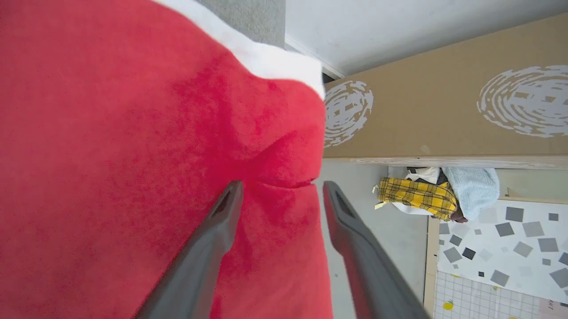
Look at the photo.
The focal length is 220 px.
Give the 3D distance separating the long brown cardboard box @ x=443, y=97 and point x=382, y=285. 52.8 cm
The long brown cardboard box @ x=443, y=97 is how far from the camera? 44.4 cm
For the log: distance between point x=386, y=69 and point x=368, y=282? 64.0 cm
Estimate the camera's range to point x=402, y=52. 57.1 cm
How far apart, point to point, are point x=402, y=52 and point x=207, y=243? 70.0 cm
